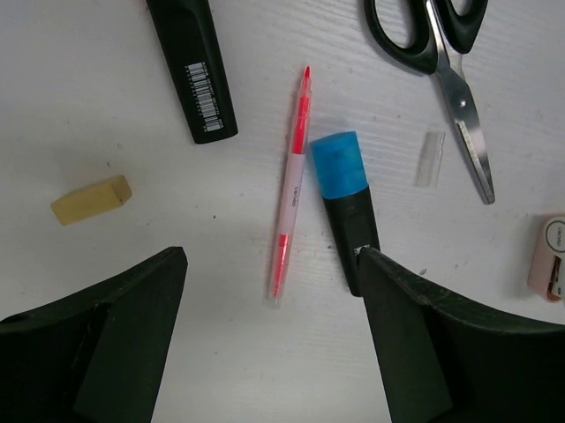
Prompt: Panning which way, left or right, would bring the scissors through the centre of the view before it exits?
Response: right

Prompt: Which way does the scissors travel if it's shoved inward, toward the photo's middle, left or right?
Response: left

